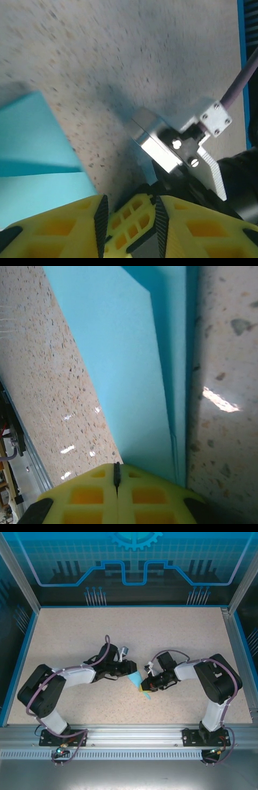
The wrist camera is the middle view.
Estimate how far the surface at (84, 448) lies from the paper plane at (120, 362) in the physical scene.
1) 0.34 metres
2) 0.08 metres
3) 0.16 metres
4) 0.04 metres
2

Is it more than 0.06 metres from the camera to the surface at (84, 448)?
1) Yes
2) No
1

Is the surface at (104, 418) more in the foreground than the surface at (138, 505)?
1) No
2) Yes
1

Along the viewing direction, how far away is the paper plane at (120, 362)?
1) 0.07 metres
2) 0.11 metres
1

